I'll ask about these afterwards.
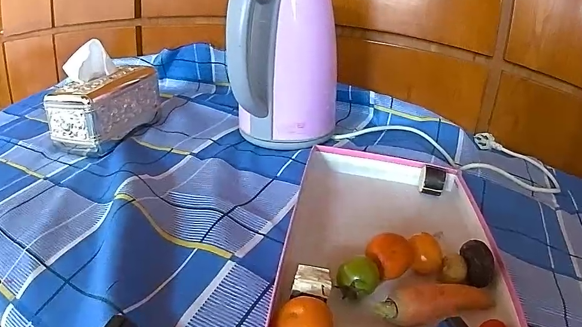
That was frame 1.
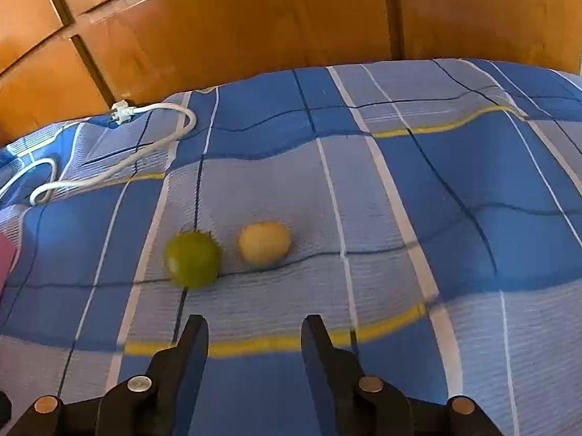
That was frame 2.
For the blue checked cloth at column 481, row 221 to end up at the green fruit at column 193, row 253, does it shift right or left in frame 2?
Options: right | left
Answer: left
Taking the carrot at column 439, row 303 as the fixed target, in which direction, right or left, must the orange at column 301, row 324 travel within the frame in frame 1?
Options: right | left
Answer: right
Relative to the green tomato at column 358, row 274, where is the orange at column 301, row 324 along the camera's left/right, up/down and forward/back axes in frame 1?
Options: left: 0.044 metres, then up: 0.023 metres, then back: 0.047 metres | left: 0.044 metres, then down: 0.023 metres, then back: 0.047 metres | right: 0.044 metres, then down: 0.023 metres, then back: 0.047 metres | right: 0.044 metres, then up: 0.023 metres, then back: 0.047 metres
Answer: left: 0.044 metres, then down: 0.023 metres, then back: 0.047 metres
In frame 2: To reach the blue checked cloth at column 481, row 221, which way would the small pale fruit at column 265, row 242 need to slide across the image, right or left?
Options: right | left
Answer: right
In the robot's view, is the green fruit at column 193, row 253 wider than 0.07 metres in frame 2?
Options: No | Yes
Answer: No
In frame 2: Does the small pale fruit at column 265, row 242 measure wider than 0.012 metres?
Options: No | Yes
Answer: Yes
